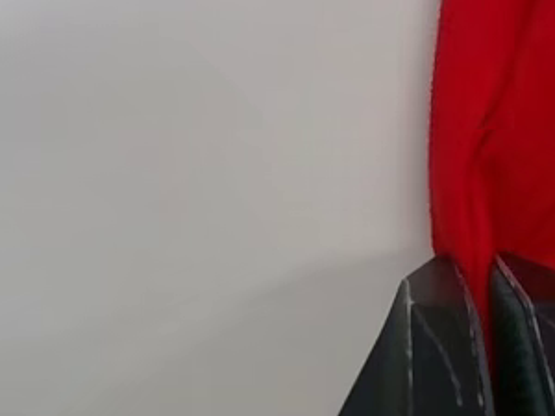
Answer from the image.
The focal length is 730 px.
<question>How far away does the spot at pixel (426, 217) sit from the point where this was shot (cm)? Format: JSON</question>
<answer>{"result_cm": 10.0}</answer>
<question>in the picture how much farther away the spot at pixel (454, 67) is than the spot at pixel (522, 331)
In cm, please. Format: JSON</question>
<answer>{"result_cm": 3.8}</answer>
<question>If you stretched a string from the spot at pixel (93, 383) straight to the spot at pixel (454, 67), how long would it be (cm)? Format: JSON</question>
<answer>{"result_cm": 6.8}</answer>
